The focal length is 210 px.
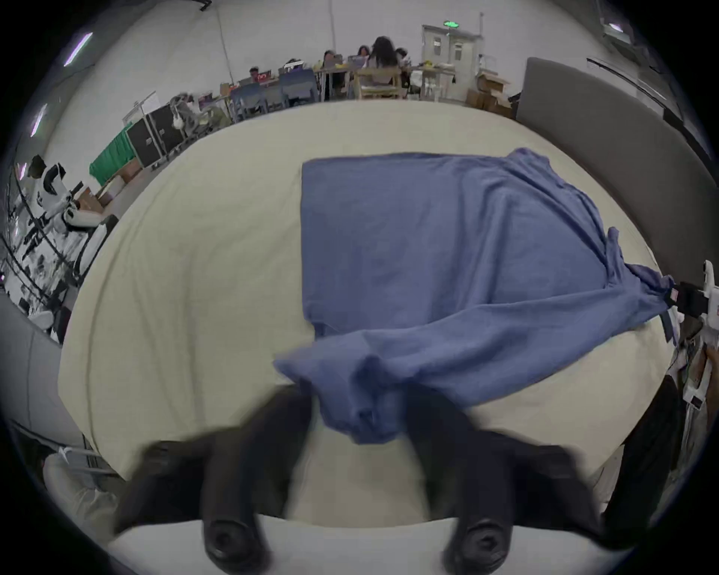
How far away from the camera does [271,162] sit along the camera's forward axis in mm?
401

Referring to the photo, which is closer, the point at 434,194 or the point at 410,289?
the point at 410,289

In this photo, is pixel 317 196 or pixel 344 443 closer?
pixel 344 443

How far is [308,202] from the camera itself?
292mm

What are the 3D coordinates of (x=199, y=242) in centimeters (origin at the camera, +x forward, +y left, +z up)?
(27.2, 25.4, 7.4)

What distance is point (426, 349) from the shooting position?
0.579 ft

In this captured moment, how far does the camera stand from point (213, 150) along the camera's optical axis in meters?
0.574

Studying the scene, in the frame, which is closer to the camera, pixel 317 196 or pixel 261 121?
pixel 317 196

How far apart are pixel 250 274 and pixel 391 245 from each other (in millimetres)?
169

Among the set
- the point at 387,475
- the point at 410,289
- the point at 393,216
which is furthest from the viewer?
the point at 393,216

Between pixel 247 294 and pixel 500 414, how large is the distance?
11.45 inches

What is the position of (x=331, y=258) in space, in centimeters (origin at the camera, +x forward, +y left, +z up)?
(23.4, 3.2, 3.4)

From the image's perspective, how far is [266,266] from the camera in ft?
0.769

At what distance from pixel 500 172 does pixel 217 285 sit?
0.538 meters

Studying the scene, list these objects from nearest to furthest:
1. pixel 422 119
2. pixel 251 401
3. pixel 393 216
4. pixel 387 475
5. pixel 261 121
pixel 387 475
pixel 251 401
pixel 393 216
pixel 422 119
pixel 261 121

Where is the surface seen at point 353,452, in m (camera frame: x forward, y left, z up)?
(0.146, 0.006, -0.138)

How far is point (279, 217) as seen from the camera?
0.922 ft

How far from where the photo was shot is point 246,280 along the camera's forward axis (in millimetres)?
226

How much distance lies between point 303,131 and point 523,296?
0.688 meters

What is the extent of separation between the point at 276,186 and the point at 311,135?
0.298 m

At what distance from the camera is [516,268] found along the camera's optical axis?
0.210 m

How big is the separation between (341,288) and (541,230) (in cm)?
31.4

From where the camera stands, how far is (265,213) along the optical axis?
11.46 inches
